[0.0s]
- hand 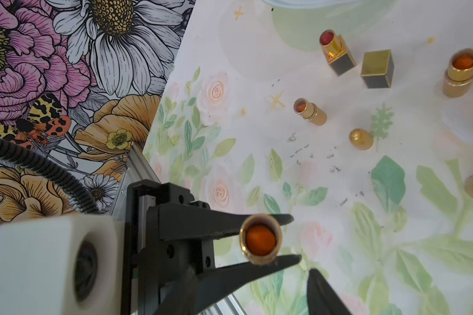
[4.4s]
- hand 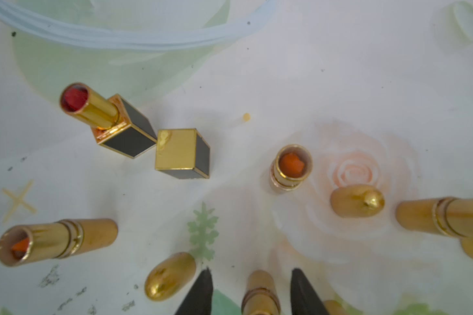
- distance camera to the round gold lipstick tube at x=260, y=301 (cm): 9.9
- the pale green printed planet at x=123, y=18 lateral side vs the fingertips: left
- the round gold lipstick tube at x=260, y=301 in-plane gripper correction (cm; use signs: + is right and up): [+0.4, -1.2]
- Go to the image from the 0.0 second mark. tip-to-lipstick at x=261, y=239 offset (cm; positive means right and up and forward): [+0.4, +0.6, +1.4]
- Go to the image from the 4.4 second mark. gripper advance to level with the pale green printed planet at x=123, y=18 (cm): 15.7
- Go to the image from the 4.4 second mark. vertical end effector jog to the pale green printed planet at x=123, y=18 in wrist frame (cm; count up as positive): +10.2
